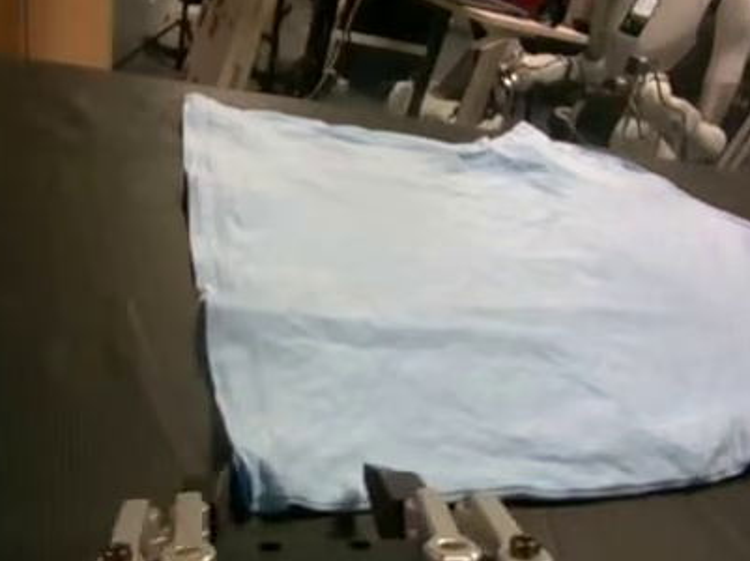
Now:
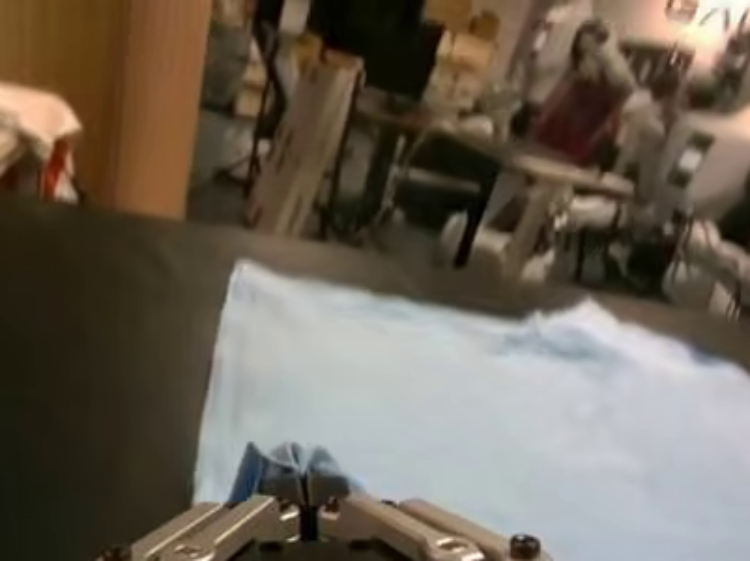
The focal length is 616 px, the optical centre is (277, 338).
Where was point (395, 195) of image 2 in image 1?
[337, 62]
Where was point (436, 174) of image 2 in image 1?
[380, 38]
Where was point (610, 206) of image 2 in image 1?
[561, 61]
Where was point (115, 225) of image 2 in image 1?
[23, 73]
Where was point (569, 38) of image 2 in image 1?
out of view
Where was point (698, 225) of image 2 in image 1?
[650, 75]
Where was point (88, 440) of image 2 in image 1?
[8, 310]
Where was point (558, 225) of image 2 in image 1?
[508, 83]
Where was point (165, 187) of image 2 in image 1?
[87, 50]
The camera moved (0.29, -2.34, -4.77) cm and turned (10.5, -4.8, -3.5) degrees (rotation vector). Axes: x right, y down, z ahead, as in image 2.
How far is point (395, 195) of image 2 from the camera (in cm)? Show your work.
Match in image 1: (337, 62)
Lens distortion: small
Without the rotation = (337, 62) rotated by (-10.5, 4.8, 3.5) degrees = (397, 191)
Disparity in y = 191 − 195 = -4 px, too small to triangulate
Estimated depth ≈ 411.0 cm
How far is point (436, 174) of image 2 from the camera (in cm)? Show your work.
Match in image 1: (380, 38)
Lens distortion: small
Without the rotation = (380, 38) rotated by (-10.5, 4.8, 3.5) degrees = (439, 171)
Disparity in x = 439 − 436 = 3 px, too small to triangulate
Estimated depth ≈ 401.0 cm
